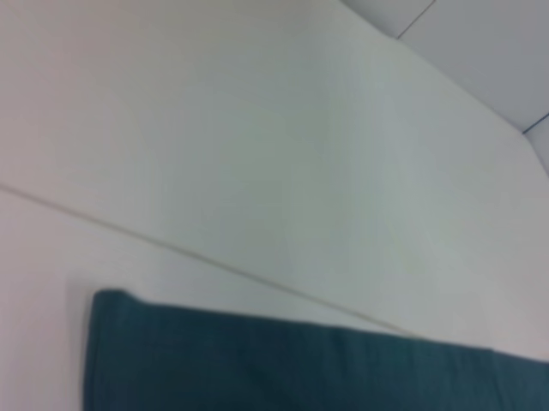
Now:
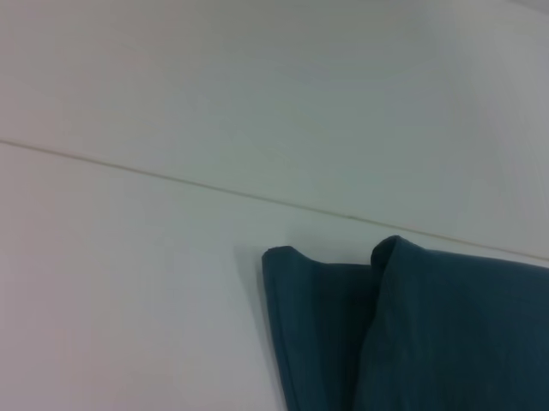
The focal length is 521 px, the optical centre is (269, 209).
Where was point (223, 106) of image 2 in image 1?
[92, 117]
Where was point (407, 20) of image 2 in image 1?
[297, 48]
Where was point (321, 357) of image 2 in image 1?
[130, 399]
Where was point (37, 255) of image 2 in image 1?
out of view
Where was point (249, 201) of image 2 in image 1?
[96, 229]
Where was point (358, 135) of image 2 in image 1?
[221, 168]
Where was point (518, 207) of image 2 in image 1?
[344, 258]
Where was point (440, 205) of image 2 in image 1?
[278, 249]
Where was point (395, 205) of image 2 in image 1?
[237, 247]
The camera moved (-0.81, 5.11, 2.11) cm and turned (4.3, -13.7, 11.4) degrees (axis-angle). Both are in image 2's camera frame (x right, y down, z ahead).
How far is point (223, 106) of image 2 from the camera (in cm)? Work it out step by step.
In image 1: (92, 117)
Lens distortion: small
Corrected for the turn = (92, 117) rotated by (-4.3, 13.7, -11.4) degrees = (213, 183)
Disparity in y = 183 - 106 = 77 px
Pixels from centre = 183 - 209 = -26 px
Depth = (focal length * move down - pixels from centre * move ahead) / disparity = (521 * 5.11 - (-26) * 2.11) / 77 = (2662.31 - (-54.86)) / 77 = 2717.17 / 77 = 35.3 cm
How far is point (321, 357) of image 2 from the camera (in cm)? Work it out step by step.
In image 1: (130, 399)
Lens distortion: small
Corrected for the turn = (130, 399) rotated by (-4.3, 13.7, -11.4) degrees = (299, 451)
Disparity in y = 451 - 357 = 94 px
Pixels from centre = 451 - 209 = 242 px
Depth = (focal length * move down - pixels from centre * move ahead) / disparity = (521 * 5.11 - 242 * 2.11) / 94 = (2662.31 - 510.62) / 94 = 2151.69 / 94 = 22.9 cm
